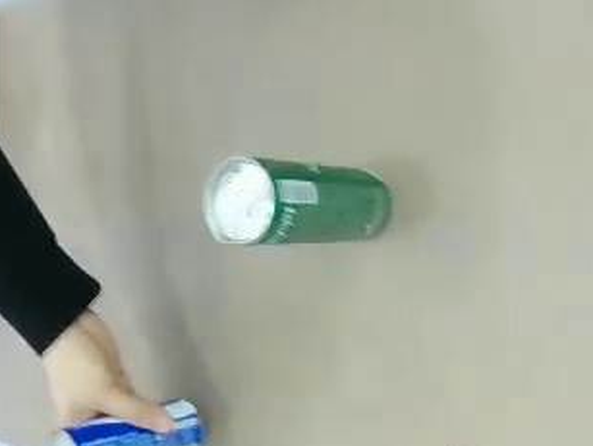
The range from the camera to point 495,12 is forty-three centimetres.
In camera coordinates, the blue can at 124,445 has a depth of fifty-five centimetres.
The distance from the blue can at 124,445 to point 553,267 is thirty-seven centimetres.
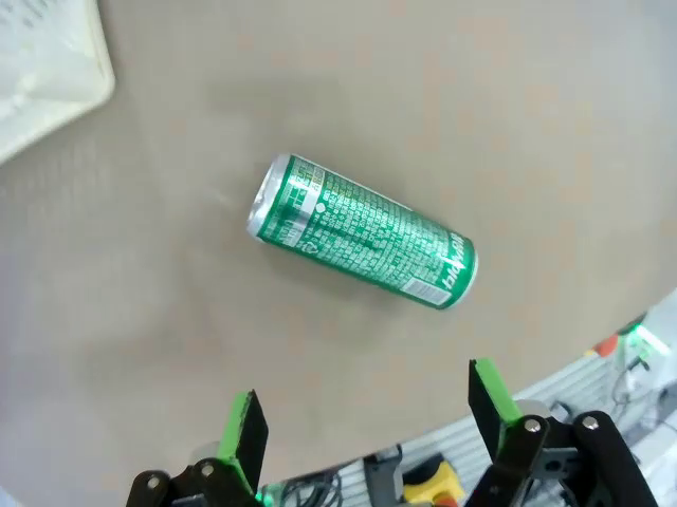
The range from the camera to the green can at 365,231 is twenty centimetres.
In camera coordinates, point 318,281 has a depth of twenty-six centimetres.
The distance from the green can at 365,231 to point 318,281 is seven centimetres.
